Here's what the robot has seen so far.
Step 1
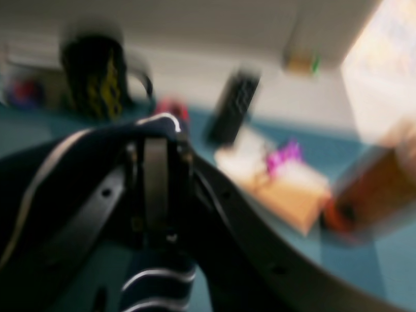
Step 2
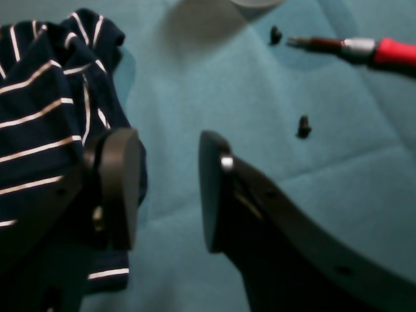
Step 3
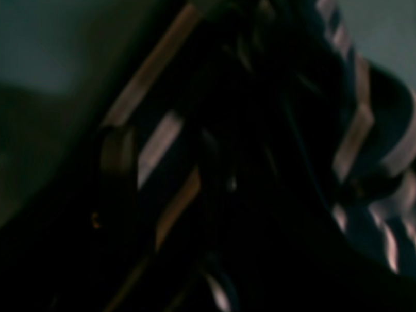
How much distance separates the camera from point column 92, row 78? Around 6.3 inches.
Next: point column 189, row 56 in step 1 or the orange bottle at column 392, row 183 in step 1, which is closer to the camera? The orange bottle at column 392, row 183 in step 1.
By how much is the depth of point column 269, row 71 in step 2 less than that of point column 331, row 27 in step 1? 10.2 inches.
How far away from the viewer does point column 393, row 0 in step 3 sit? Around 8.0 inches.
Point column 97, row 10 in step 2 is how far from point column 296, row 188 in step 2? Around 10.9 inches.
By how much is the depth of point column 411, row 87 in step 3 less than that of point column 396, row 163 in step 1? 2.5 inches.
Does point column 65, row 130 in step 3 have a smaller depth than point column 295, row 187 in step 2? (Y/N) Y.
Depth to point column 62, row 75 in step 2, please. Around 8.5 inches.
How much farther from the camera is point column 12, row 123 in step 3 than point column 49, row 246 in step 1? 3.7 inches.
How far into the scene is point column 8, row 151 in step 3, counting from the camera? Around 6.1 inches.
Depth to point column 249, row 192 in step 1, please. Around 15.1 inches.
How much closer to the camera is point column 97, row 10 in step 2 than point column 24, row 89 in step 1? 4.5 inches.
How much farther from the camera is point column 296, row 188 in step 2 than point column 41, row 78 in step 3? 2.1 inches.
